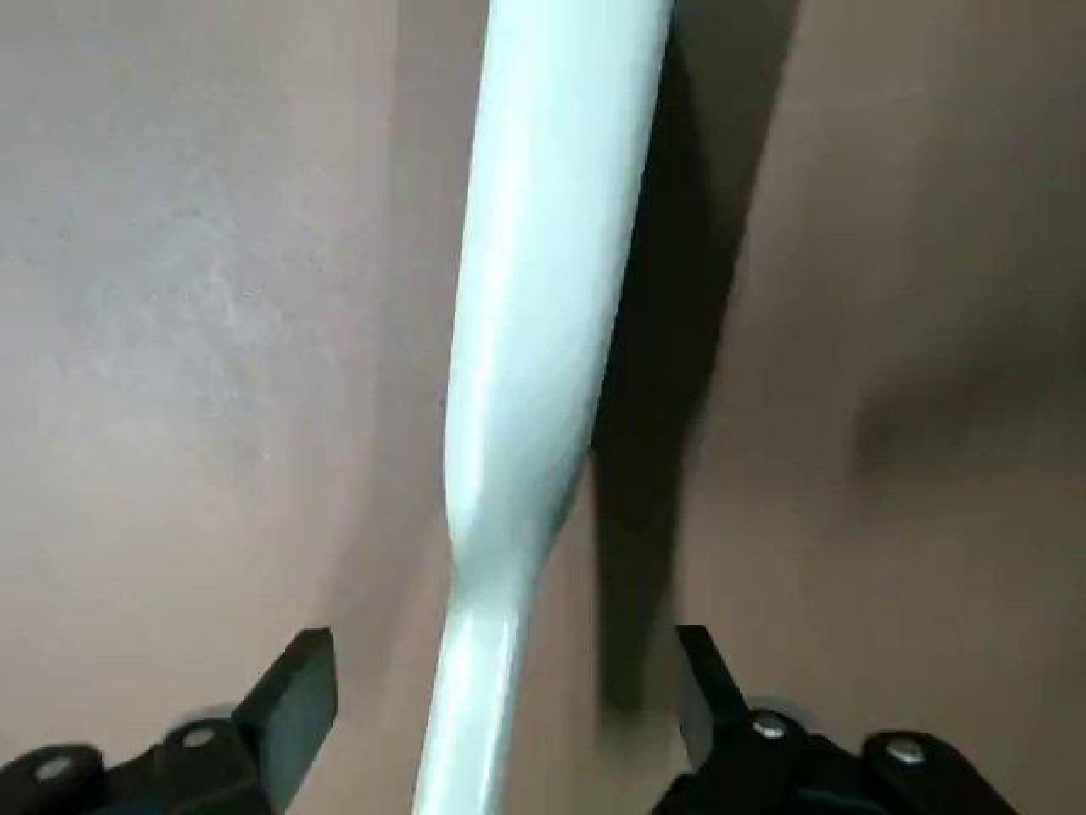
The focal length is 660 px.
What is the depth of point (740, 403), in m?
0.21
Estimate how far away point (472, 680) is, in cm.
15.7
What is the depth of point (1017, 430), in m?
0.21
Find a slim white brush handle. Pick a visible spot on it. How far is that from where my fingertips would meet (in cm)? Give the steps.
Where the fingertips would meet: at (509, 640), depth ≈ 15.6 cm
Slim white brush handle: at (543, 304), depth ≈ 14.0 cm
Forward = object depth - fingertip depth = 14.0 - 15.6 = -1.6 cm
Right of the fingertips ≈ 0.8 cm
Down from the fingertips ≈ -7.7 cm
Straight-line distance = √(forward² + right² + down²) = √((-1.6)² + 0.8² + (-7.7)²) = 7.9 cm
